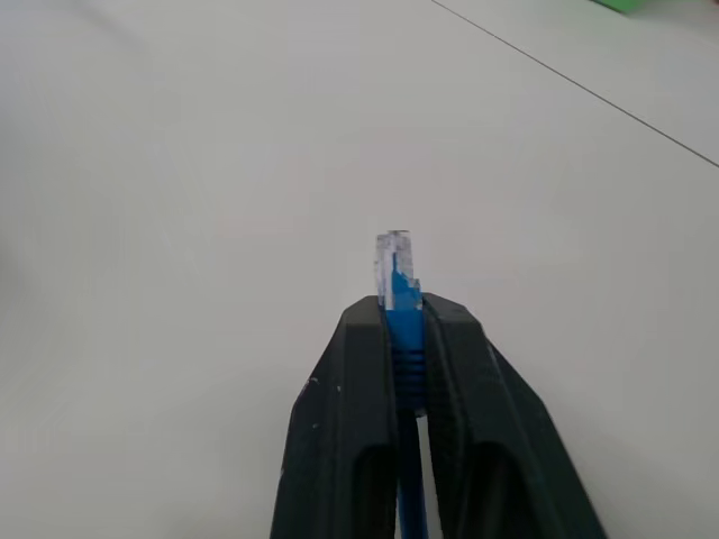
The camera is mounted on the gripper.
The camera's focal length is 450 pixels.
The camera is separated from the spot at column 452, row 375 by 6.5 cm.
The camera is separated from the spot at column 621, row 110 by 20.5 cm.
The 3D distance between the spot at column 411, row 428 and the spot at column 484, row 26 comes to 23.3 cm.
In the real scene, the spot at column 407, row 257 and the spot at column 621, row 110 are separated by 17.3 cm, point to point.
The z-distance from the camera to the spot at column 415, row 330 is 8.3 cm.
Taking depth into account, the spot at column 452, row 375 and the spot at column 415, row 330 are 1.9 cm apart.
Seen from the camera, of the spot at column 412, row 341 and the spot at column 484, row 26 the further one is the spot at column 484, row 26.
